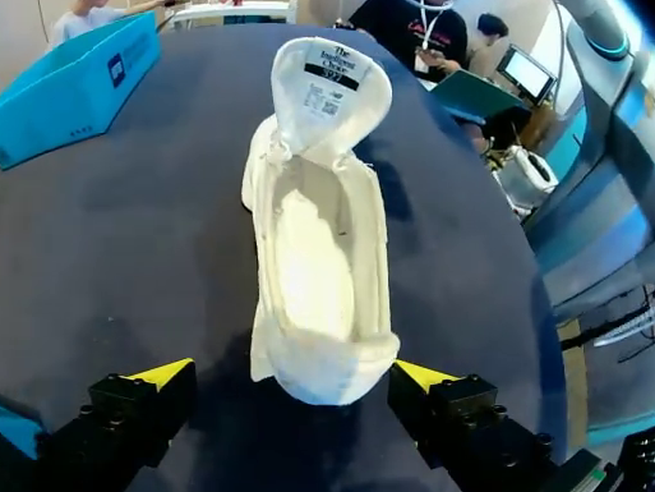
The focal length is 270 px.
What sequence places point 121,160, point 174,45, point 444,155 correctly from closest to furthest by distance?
1. point 121,160
2. point 444,155
3. point 174,45

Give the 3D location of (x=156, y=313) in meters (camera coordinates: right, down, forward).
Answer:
(-0.145, 0.057, 0.192)

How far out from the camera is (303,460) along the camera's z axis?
161 millimetres

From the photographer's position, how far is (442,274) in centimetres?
27.4

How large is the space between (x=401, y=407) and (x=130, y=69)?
60.8cm

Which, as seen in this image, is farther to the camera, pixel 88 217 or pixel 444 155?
pixel 444 155

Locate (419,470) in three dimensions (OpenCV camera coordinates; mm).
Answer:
(91, 196, 169)

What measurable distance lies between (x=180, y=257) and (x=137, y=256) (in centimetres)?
4.8

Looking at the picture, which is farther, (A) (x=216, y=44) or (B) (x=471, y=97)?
(B) (x=471, y=97)

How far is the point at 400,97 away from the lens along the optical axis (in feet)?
1.56

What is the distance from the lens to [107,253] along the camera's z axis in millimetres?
204

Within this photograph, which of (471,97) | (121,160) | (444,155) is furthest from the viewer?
(471,97)

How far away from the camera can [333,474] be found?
0.16 m

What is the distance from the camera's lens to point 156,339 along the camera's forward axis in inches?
7.14

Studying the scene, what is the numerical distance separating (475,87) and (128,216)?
0.99 metres

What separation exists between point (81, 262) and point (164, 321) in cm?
12.5

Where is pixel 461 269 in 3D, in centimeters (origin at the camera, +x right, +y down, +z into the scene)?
(15.5, 2.4, 28.4)

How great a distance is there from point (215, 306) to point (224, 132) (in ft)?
0.77

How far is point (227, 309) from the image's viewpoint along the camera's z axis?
0.21 metres

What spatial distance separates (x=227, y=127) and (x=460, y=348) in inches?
15.23

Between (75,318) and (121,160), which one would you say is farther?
(121,160)

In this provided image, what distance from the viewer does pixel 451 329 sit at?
0.24 m

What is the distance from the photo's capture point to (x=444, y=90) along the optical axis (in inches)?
29.65
